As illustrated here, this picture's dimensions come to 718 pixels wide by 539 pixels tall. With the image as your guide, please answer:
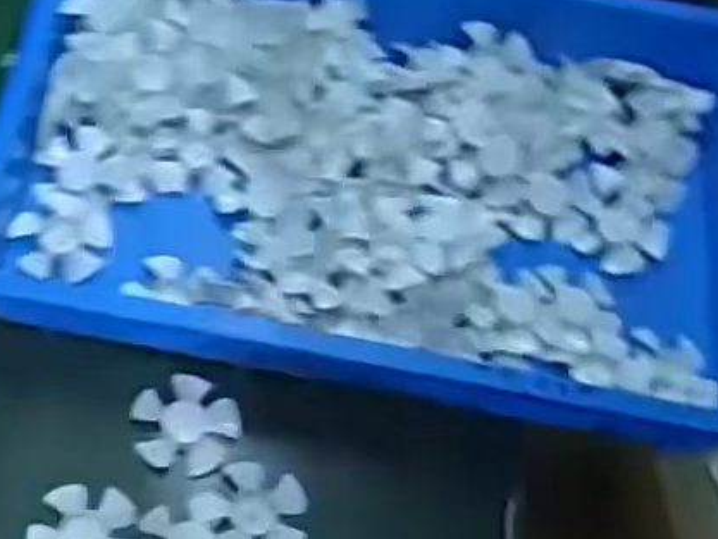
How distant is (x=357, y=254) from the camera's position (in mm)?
775

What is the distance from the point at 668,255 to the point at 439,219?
20.3 centimetres

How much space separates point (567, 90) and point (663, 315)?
199 millimetres

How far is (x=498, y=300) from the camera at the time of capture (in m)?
0.802

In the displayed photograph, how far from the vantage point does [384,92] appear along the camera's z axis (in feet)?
2.964

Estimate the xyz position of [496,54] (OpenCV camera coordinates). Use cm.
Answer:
(11.2, -18.0, 94.5)

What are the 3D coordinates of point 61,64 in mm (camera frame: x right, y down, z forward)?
(-232, -159, 813)

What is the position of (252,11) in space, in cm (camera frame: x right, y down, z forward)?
(-8.9, -20.9, 87.8)

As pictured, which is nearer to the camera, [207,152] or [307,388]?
[307,388]

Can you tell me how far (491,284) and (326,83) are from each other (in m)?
0.214

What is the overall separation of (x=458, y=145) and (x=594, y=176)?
11.8 centimetres

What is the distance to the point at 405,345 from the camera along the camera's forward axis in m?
0.769

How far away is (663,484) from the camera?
1230mm

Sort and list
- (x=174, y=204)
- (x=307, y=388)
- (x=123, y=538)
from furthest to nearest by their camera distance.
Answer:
(x=174, y=204), (x=307, y=388), (x=123, y=538)

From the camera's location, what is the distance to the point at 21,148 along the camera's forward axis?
798mm

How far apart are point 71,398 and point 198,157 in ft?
0.745

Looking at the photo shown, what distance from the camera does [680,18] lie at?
3.155 ft

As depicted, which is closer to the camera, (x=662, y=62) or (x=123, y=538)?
(x=123, y=538)

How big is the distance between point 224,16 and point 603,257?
358mm

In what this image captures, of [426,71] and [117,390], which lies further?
[426,71]

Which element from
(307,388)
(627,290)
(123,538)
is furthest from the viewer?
(627,290)

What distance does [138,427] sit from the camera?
0.712 m

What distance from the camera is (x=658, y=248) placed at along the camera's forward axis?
881mm
